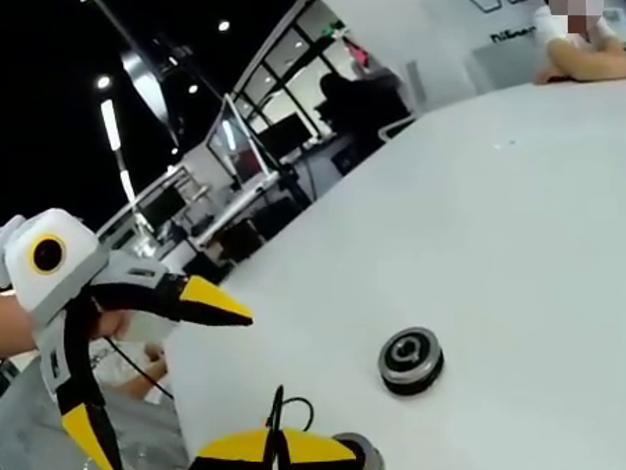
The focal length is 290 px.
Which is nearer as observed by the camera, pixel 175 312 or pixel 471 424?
pixel 471 424

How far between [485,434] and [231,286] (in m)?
0.513

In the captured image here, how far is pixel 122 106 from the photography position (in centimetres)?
254.9

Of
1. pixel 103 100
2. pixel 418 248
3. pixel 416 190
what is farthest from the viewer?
pixel 103 100

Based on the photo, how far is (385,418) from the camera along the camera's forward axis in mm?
150

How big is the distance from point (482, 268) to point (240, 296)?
380 millimetres

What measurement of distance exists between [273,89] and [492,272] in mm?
4394

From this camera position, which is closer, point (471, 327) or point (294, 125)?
point (471, 327)

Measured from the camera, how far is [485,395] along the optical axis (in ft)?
0.412

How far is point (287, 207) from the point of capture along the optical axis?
2.355m

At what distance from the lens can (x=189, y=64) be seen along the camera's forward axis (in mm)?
697

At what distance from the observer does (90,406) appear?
0.338 ft

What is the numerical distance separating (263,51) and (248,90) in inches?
38.84

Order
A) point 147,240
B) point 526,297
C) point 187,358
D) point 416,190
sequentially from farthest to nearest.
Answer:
point 147,240, point 416,190, point 187,358, point 526,297

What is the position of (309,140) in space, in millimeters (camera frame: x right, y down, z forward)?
(-16, -919, 2753)

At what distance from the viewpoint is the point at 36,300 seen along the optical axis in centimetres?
12.3

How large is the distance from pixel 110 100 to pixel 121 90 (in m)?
0.362

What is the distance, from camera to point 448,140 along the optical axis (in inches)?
22.43

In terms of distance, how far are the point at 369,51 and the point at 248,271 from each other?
2319 mm

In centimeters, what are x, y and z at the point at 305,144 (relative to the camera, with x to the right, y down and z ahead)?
(-5.6, -86.5, 271.8)

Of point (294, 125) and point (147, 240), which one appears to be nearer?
point (294, 125)

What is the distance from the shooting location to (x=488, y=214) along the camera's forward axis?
0.273 metres

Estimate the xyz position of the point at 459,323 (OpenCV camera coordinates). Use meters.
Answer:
(0.106, 0.058, 0.183)
